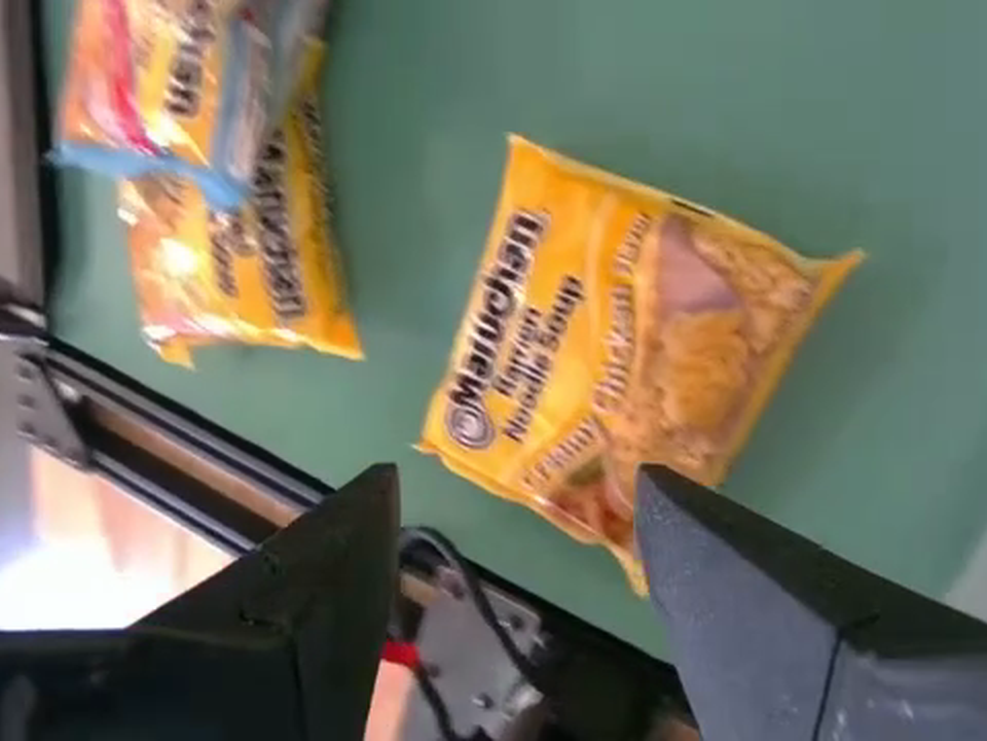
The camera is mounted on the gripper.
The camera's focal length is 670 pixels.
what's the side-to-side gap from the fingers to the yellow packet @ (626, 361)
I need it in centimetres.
The lateral offset of the yellow packet @ (626, 361) from the gripper fingertips is 4.8 cm to the right.
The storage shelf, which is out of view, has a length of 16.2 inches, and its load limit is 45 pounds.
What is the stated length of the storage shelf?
16.2 inches
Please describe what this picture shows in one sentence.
The picture shows packets of instant noodles lying on a green surface, viewed from above between the dark jaws of a gripper.
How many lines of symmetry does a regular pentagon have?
A regular pentagon has five lines of symmetry.
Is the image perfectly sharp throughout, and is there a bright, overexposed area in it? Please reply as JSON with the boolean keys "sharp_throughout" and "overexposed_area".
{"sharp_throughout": false, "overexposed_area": true}
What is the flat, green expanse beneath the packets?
It is a green surface on which the packets are resting.
